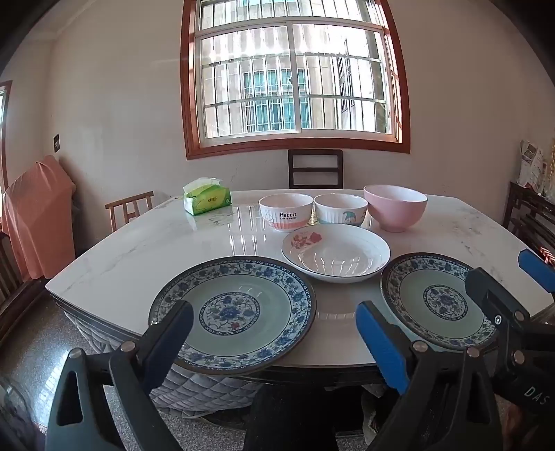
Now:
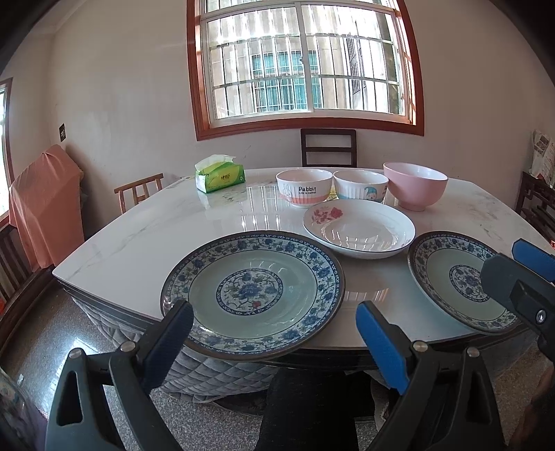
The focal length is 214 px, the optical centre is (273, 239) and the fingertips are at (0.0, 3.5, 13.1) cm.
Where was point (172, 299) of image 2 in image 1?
[159, 319]
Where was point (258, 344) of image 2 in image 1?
[235, 361]
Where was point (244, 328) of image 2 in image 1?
[223, 346]
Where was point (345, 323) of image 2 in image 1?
[316, 343]
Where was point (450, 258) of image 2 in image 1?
[426, 279]
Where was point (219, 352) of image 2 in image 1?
[200, 368]
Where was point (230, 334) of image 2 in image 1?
[211, 352]
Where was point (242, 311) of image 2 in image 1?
[222, 331]
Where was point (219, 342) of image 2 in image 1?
[200, 359]
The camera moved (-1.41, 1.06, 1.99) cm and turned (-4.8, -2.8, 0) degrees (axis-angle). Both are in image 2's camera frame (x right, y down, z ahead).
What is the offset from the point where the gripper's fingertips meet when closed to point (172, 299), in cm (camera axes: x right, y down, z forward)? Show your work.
Match in image 1: (159, 319)
Lens distortion: too large to triangulate
Depth by eye ≈ 20.1 cm
Right of the camera ≈ -10.7 cm
Down from the camera ≈ 6.3 cm
From the fingertips = (right, down, depth) − fingertips = (-10.7, 6.3, 20.1) − (0.0, 3.5, 13.1) = (-10.7, 2.8, 7.0) cm
Between the fingers? no
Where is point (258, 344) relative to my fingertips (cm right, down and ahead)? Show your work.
Match in image 1: (235, 361)
Lens distortion: too large to triangulate
Depth by eye ≈ 15.7 cm
Right of the camera ≈ -1.2 cm
Down from the camera ≈ 8.4 cm
From the fingertips = (right, down, depth) − fingertips = (-1.2, 8.4, 15.7) − (0.0, 3.5, 13.1) = (-1.2, 4.9, 2.6) cm
Between the fingers? no
